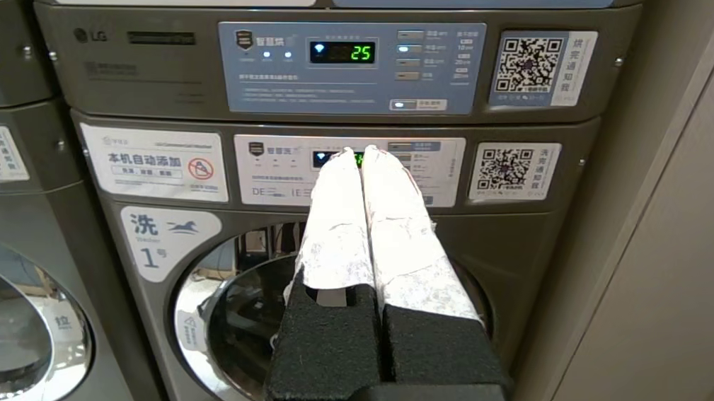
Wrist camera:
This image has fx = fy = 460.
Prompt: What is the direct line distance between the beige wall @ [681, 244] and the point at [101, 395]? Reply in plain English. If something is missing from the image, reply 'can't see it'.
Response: That's roughly 106.2cm.

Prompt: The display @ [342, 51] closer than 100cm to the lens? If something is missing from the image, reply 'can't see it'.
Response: yes

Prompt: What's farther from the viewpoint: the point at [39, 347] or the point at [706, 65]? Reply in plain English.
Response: I'd go with the point at [39, 347].

